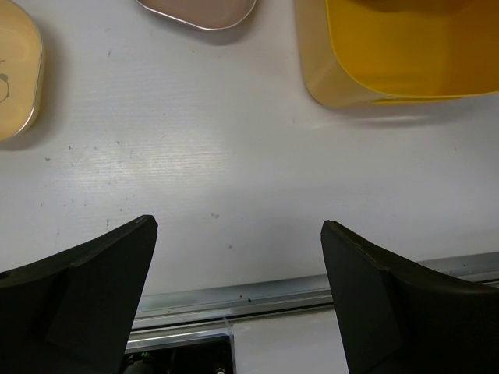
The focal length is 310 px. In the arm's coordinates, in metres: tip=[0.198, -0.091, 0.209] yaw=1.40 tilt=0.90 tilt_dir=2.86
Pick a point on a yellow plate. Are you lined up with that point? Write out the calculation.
Yellow plate: pixel (21, 51)
Spot straight below the gripper: (220, 206)
Error right in the image ≈ -0.208 m
Error up in the image ≈ 0.161 m
Image right, in the arm's axes = (cos(yaw), sin(yaw)) = (cos(1.40), sin(1.40)) = (0.170, 0.985)
Image up, in the arm's axes = (-sin(yaw), cos(yaw)) = (-0.985, 0.170)
Move = error right × image right + error up × image up = -0.208 × (0.170, 0.985) + 0.161 × (-0.985, 0.170) = (-0.194, -0.178) m
New position = tip + move = (0.198, -0.091) + (-0.194, -0.178) = (0.004, -0.269) m
Length of the move = √((-0.194)² + (-0.178)²) = 0.263 m
Lined up (within 0.02 m)? 0.263 ≥ 0.02, so no
